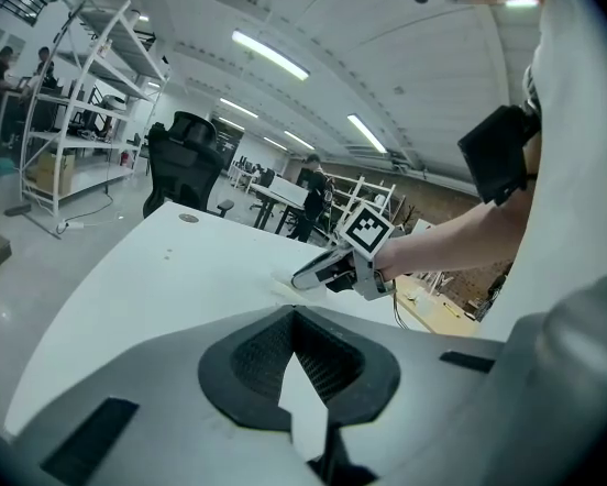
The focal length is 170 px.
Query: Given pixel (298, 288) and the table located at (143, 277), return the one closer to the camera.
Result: The table located at (143, 277)
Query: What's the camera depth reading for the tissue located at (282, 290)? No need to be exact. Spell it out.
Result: Thirty-five centimetres
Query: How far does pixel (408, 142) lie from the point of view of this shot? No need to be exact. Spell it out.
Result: Two hundred eighty-three centimetres
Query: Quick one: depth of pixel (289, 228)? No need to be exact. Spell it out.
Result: Three hundred ninety-five centimetres
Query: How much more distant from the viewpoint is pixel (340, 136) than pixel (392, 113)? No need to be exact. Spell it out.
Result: One hundred seventy-five centimetres
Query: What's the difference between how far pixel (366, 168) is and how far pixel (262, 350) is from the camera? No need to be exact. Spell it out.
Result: Four hundred forty-seven centimetres
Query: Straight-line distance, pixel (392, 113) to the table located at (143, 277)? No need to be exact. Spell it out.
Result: Three hundred fifty-seven centimetres
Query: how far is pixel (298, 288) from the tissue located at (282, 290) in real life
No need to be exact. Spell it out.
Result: Six centimetres
